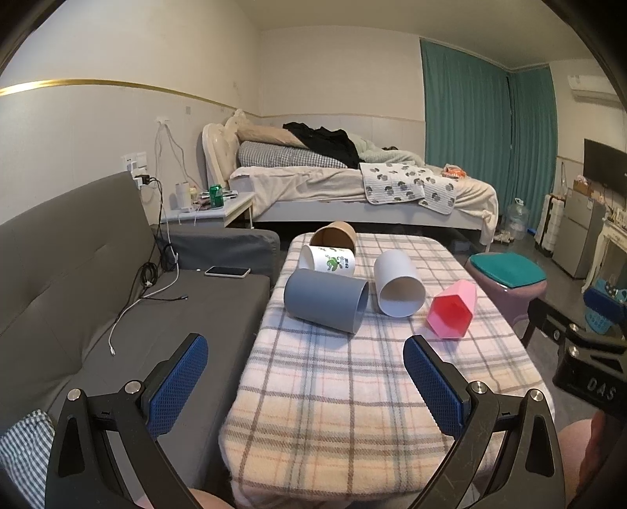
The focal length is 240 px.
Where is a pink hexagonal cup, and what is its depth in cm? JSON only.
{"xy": [451, 311], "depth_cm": 26.9}
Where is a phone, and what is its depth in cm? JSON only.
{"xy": [216, 271], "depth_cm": 86.9}
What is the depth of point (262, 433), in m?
0.186
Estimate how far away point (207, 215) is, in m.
1.034
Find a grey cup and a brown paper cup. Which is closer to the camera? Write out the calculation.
Grey cup: at (334, 301), depth ≈ 28.6 cm
Brown paper cup: at (338, 234), depth ≈ 44.2 cm
Comparison: 28.6 < 44.2
Answer: grey cup
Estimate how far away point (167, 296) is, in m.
0.724
